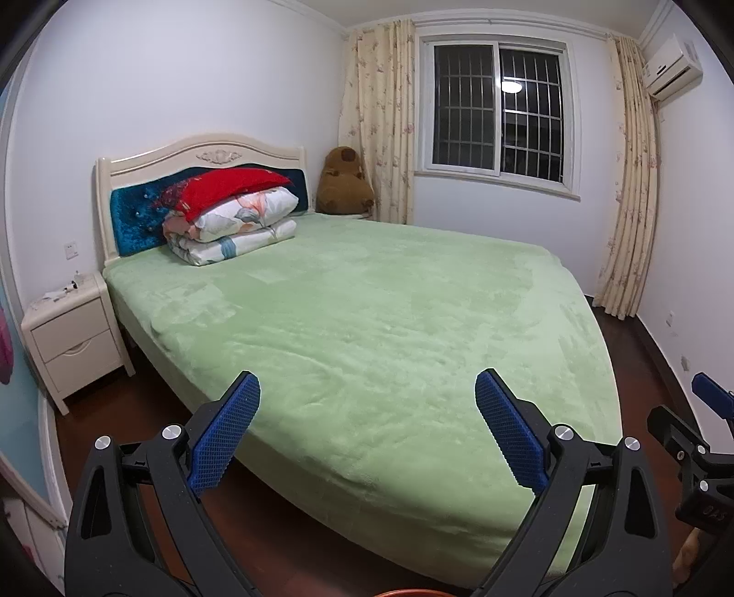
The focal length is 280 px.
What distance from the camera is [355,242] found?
1.449 m

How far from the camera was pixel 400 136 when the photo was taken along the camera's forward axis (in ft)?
7.354

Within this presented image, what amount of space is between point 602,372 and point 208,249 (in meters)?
1.452

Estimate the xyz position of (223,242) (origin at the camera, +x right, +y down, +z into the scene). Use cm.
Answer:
(-67.3, -25.9, 117.0)

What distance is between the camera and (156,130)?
1119 mm

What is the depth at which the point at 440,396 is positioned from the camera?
1.374 ft

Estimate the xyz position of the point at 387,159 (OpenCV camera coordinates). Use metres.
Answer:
(0.172, -1.296, 2.402)

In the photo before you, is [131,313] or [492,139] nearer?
[131,313]

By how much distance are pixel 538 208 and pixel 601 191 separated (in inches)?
24.60

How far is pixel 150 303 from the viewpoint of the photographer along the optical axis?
0.708 m

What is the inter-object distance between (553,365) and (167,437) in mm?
610

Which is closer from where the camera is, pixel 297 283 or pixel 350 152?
pixel 297 283

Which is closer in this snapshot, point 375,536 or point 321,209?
point 375,536

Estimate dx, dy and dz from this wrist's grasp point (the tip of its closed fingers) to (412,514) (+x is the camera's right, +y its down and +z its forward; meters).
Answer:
(0.053, 0.226, 0.137)

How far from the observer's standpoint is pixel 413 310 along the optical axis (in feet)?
2.364

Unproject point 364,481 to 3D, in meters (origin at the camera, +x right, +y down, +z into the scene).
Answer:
(-0.005, 0.230, 0.301)

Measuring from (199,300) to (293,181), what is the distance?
1.697 m

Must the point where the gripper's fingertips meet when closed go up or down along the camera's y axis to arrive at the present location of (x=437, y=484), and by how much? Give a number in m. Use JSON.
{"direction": "down", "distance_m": 0.186}

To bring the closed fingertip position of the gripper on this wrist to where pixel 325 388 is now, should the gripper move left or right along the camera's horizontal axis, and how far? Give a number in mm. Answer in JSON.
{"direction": "left", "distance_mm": 71}

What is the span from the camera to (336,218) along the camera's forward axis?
215.3 centimetres

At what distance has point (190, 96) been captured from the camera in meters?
1.214

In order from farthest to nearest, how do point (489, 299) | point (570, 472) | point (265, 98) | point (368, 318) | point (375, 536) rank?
point (265, 98) > point (489, 299) > point (368, 318) > point (375, 536) > point (570, 472)

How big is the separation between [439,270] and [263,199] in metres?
0.940

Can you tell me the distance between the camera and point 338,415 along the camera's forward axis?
385mm

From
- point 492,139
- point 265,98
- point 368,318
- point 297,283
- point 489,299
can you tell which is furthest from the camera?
point 492,139

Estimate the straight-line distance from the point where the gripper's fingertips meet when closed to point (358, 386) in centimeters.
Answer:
32.9

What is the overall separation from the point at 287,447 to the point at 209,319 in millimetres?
426
